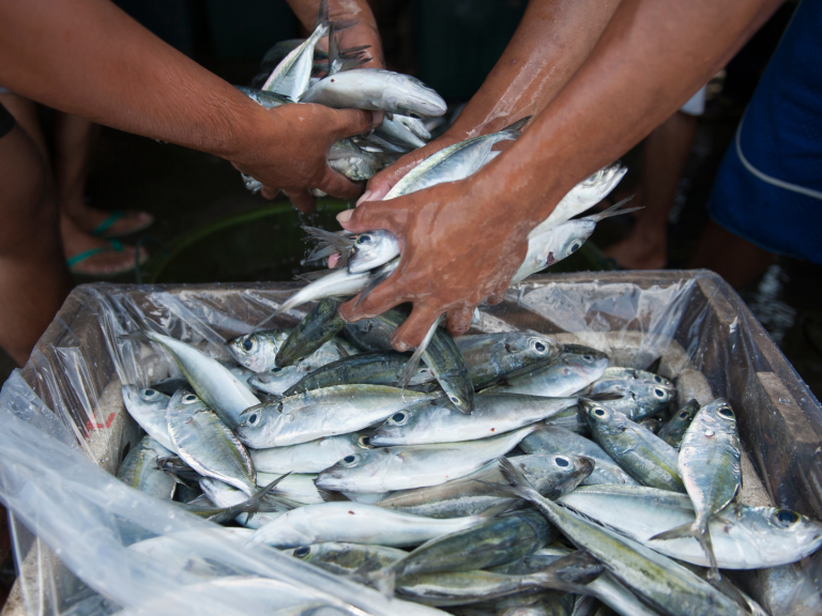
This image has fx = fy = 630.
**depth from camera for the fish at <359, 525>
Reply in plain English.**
In this image, the depth of the fish at <359, 525> is roughly 17 in.

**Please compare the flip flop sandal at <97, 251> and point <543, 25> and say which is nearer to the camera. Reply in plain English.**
Of the flip flop sandal at <97, 251> and point <543, 25>, the one in front from the camera's view is point <543, 25>.

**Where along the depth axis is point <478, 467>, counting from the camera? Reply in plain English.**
The depth of point <478, 467> is 19 in.

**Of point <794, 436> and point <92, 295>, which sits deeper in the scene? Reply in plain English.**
Comparing point <794, 436> with point <92, 295>, the object at greater depth is point <92, 295>.

